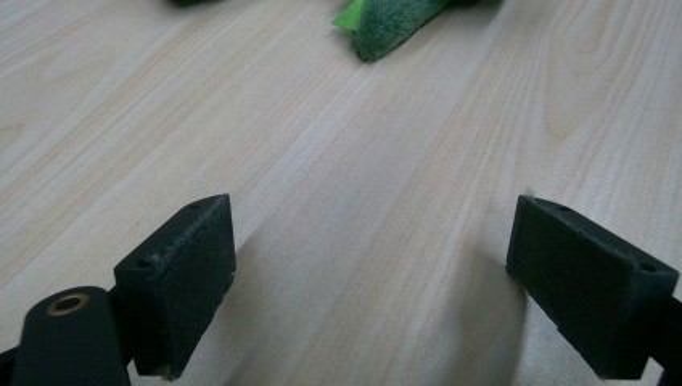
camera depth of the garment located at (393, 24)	13.7 cm
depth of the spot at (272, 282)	10.1 cm
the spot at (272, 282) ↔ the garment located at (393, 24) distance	10.7 cm
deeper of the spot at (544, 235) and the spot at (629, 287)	the spot at (544, 235)
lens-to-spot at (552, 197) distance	11.4 cm
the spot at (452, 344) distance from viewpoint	9.3 cm
